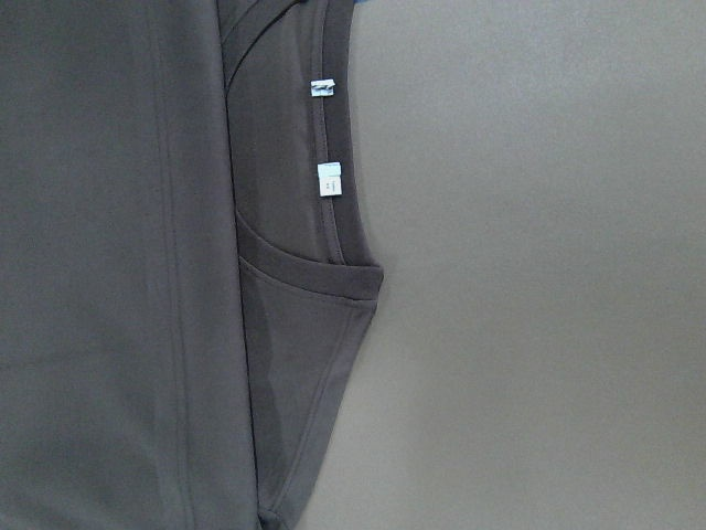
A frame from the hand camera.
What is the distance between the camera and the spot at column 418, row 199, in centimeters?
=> 28.1 centimeters
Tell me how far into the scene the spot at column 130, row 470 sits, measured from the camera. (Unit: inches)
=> 12.1 inches
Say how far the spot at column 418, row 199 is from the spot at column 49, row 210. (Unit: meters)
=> 0.241 meters
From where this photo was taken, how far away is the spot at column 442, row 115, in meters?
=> 0.281 meters
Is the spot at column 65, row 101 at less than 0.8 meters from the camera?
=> yes
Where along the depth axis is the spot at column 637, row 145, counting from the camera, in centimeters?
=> 25.8 centimeters
